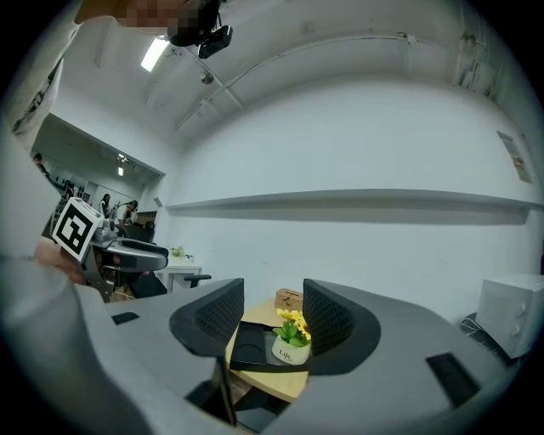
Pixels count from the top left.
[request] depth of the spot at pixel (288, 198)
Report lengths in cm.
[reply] 93.8 cm
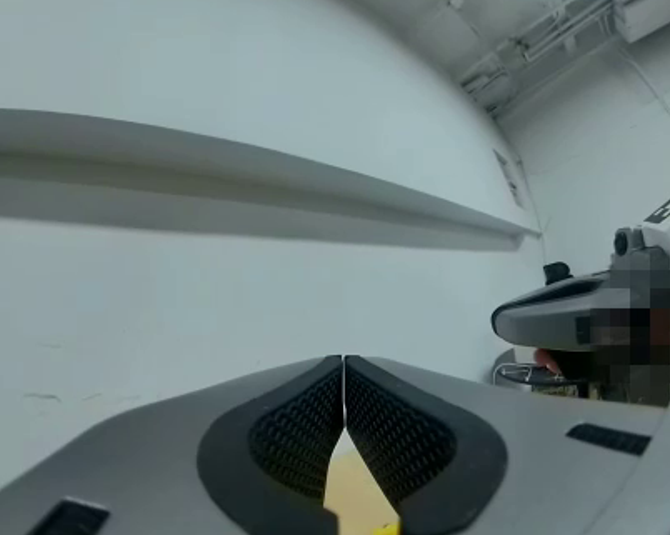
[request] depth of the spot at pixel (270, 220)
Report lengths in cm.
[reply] 65.0 cm
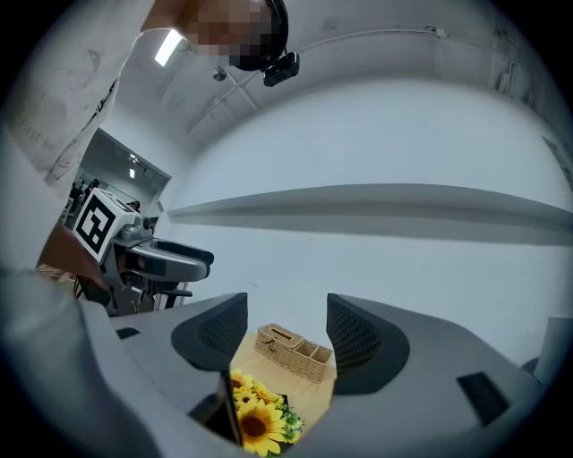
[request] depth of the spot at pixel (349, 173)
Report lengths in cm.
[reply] 51.3 cm
